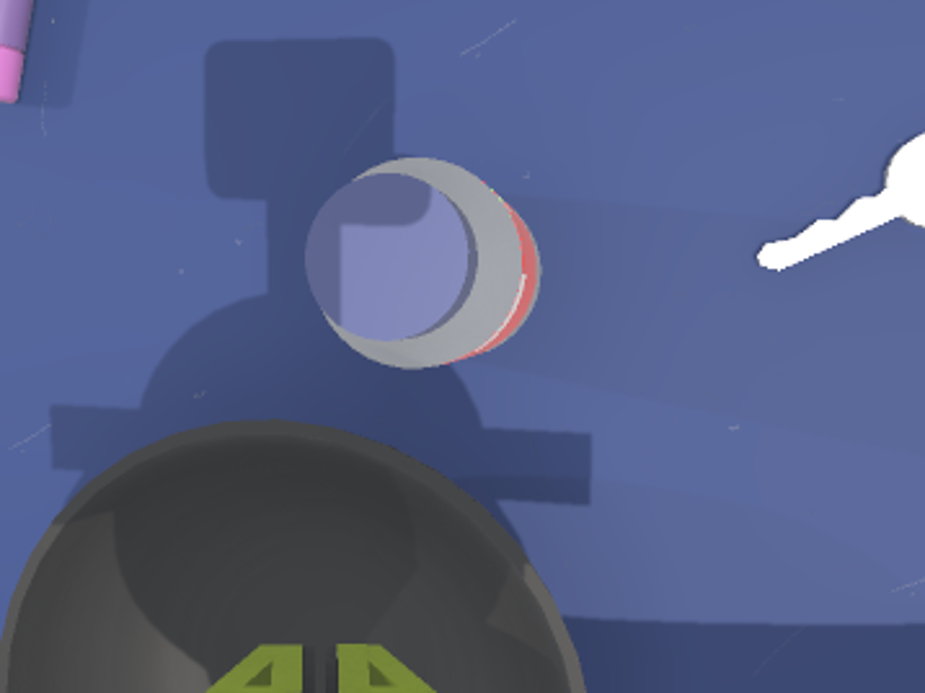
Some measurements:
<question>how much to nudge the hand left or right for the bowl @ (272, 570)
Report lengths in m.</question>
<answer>left 0.012 m</answer>
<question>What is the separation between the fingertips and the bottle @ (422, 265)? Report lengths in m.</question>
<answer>0.094 m</answer>
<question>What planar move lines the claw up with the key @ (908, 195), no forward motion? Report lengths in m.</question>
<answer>right 0.133 m, up 0.003 m</answer>
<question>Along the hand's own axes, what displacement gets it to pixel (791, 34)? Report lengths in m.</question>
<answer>right 0.110 m, up 0.033 m, forward 0.176 m</answer>
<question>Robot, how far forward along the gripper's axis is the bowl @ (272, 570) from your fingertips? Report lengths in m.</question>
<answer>0.145 m</answer>
